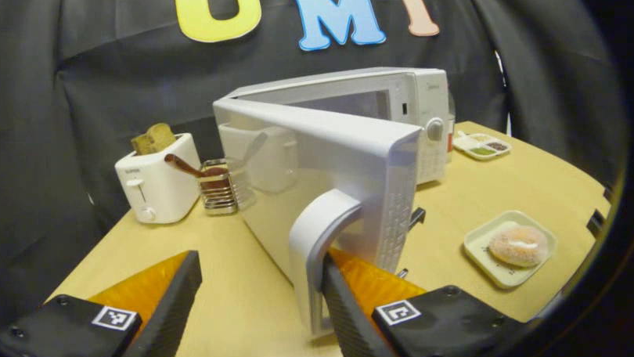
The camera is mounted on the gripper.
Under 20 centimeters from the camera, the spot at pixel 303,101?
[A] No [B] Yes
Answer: A
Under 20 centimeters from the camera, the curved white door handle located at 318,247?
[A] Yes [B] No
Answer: A
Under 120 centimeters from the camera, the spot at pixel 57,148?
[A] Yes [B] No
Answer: A
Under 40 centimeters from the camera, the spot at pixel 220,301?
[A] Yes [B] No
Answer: A
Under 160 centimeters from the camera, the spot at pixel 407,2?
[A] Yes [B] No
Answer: A
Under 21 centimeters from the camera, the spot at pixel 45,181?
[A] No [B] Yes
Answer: A
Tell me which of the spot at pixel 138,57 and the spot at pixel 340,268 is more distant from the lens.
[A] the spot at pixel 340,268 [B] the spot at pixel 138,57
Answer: B
